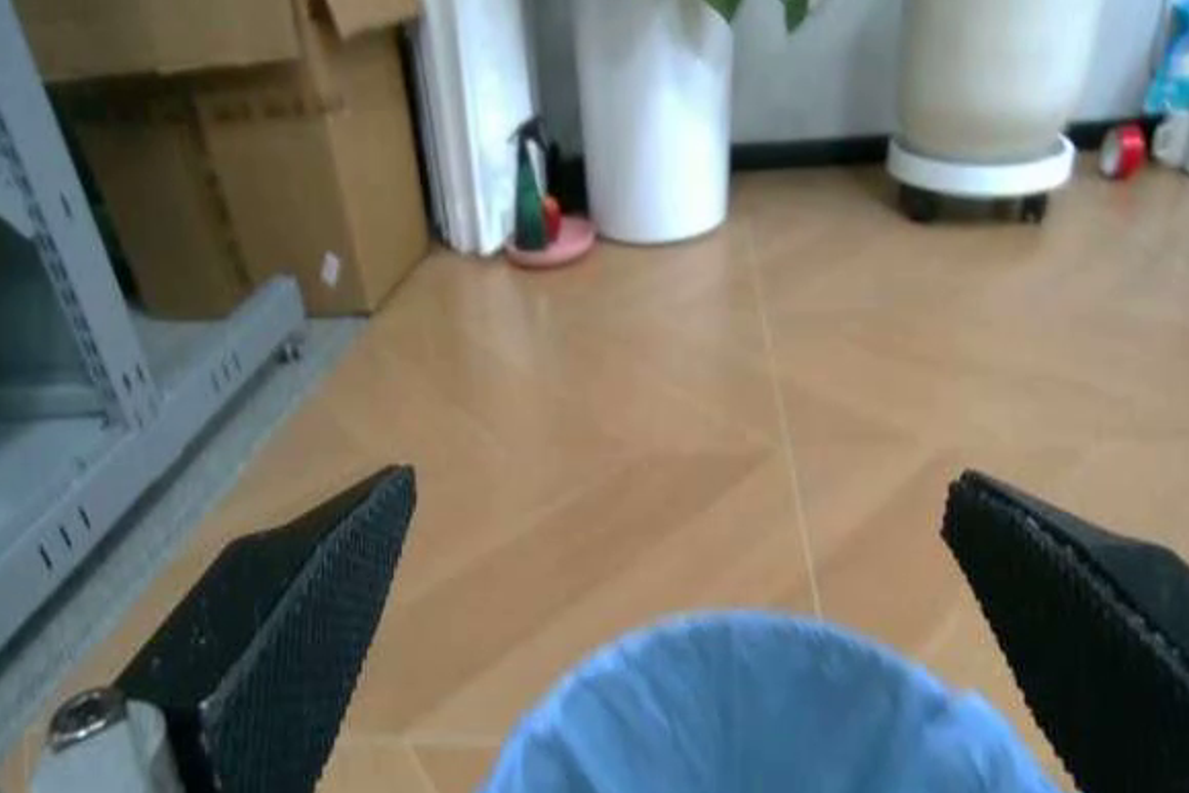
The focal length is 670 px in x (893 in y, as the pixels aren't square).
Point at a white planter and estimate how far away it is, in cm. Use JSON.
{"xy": [652, 44], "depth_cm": 137.6}
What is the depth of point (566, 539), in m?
0.825
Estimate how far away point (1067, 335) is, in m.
1.104
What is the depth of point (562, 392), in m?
1.088
